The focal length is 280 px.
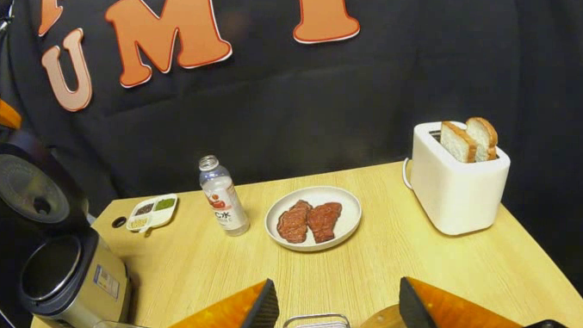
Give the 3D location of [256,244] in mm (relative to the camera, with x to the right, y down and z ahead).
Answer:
(-74, 182, 531)

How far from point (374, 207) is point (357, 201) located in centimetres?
4.5

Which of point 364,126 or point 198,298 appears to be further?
point 364,126

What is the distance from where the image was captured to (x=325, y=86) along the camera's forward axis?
0.65 metres

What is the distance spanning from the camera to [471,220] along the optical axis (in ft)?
1.27

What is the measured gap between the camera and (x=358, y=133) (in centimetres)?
70.7

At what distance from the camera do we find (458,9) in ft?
1.65

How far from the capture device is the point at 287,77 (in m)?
0.65

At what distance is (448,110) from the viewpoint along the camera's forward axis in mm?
650

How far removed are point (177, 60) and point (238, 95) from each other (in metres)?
0.20

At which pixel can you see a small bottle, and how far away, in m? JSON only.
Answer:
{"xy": [224, 194], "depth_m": 0.525}

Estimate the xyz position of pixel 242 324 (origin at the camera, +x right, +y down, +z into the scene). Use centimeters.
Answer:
(-2.3, 7.4, 9.5)

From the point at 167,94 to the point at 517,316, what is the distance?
91.2 centimetres

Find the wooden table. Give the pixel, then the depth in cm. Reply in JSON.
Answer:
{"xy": [469, 276], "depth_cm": 32.6}

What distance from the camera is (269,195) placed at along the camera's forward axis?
69.5 cm

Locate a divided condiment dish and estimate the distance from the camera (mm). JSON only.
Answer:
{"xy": [151, 212], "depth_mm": 708}

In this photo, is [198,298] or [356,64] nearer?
[198,298]

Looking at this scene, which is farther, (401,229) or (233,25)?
(233,25)

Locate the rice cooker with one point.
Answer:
(74, 281)

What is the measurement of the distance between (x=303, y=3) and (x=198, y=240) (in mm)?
656

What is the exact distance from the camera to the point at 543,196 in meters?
0.55
